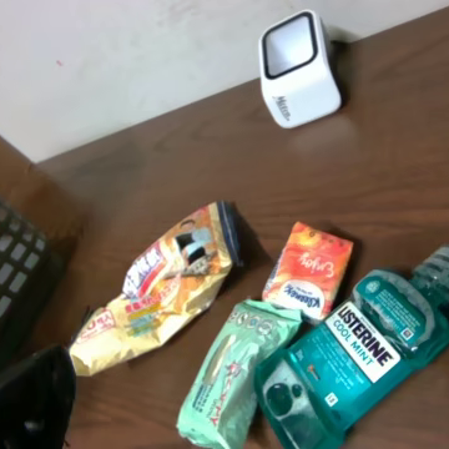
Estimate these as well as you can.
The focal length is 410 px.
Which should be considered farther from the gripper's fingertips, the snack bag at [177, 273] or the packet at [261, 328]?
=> the snack bag
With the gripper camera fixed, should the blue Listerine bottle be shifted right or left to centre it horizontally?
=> left
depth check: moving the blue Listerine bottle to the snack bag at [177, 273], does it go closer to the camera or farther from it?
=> farther
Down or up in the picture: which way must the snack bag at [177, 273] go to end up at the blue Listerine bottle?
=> down
